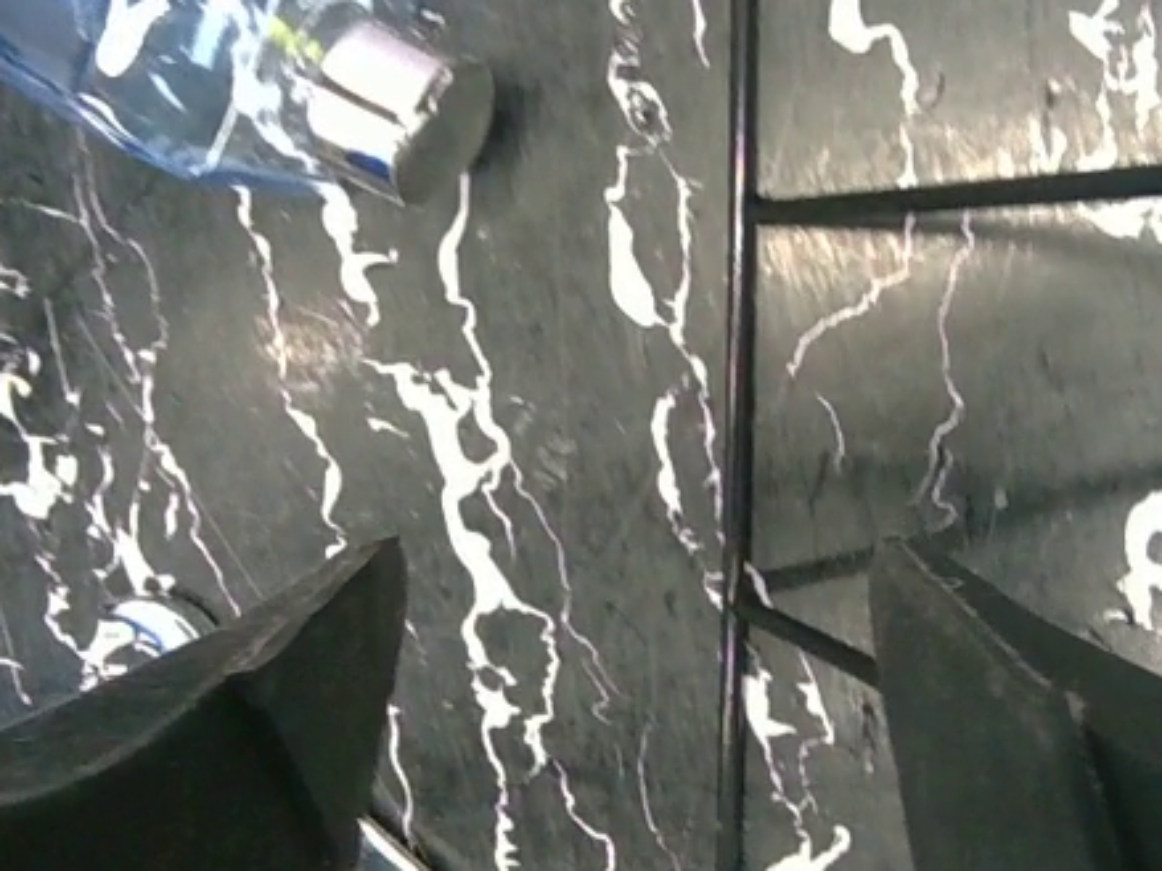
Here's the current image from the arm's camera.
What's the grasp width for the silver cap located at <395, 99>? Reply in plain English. It measures about 3.7 centimetres.
